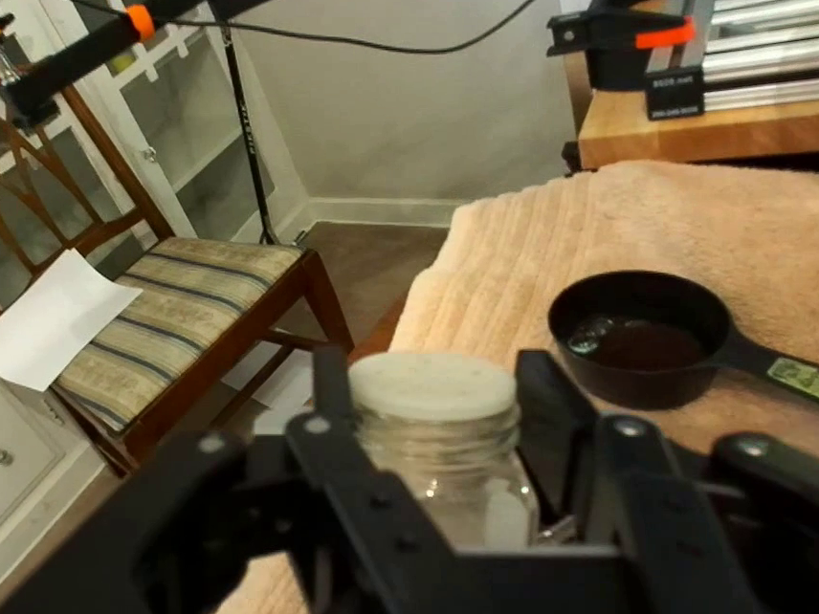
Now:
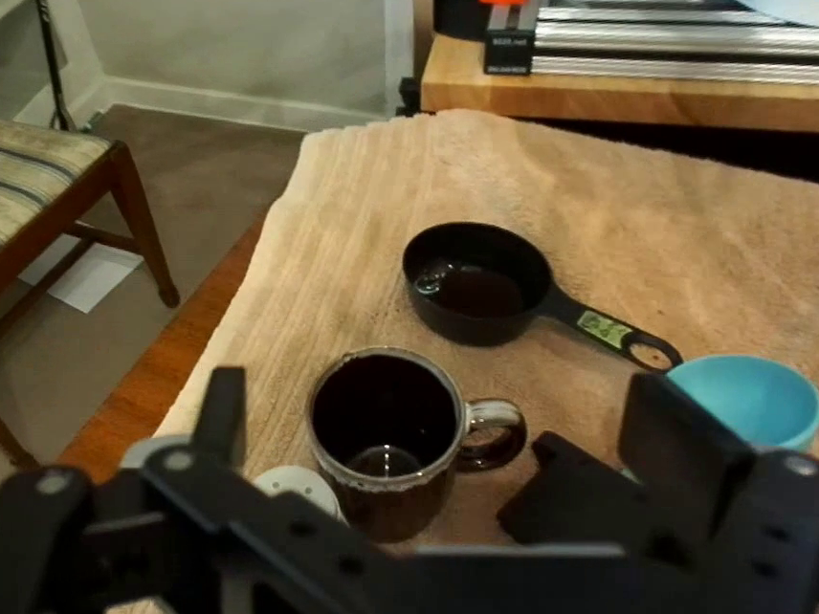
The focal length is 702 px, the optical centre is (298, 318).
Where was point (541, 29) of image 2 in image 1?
[709, 62]
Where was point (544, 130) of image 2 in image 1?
[729, 170]
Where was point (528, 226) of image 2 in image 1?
[706, 271]
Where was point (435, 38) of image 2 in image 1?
[594, 96]
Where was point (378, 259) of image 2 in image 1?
[530, 322]
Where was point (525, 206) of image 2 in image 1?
[700, 249]
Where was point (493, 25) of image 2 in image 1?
[652, 68]
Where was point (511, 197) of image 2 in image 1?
[683, 242]
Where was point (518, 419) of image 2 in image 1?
hidden
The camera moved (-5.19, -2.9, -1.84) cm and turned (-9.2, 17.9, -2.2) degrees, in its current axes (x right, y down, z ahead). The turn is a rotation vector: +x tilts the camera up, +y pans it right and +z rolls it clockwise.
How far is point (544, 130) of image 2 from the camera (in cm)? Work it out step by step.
Match in image 1: (729, 170)
Lens distortion: small
With the camera's turn undone = (729, 170) rotated by (9.2, -17.9, 2.2) degrees = (486, 85)
Disparity in x = 486 − 544 = -58 px
Pixels from centre = 486 − 298 = 188 px
Depth = (focal length × move right − pixels from centre × move ahead) / disparity = (702 × (-5.19) − 188 × (-1.84)) / (-58) = (-3643.38 − (-345.92)) / (-58) = -3297.46 / (-58) = 56.9 cm
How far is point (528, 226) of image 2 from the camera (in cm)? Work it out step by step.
Match in image 1: (706, 271)
Lens distortion: small
With the camera's turn undone = (706, 271) rotated by (9.2, -17.9, 2.2) degrees = (459, 178)
Disparity in x = 459 − 528 = -69 px
Pixels from centre = 459 − 298 = 161 px
Depth = (focal length × move right − pixels from centre × move ahead) / disparity = (702 × (-5.19) − 161 × (-1.84)) / (-69) = (-3643.38 − (-296.24)) / (-69) = -3347.14 / (-69) = 48.5 cm
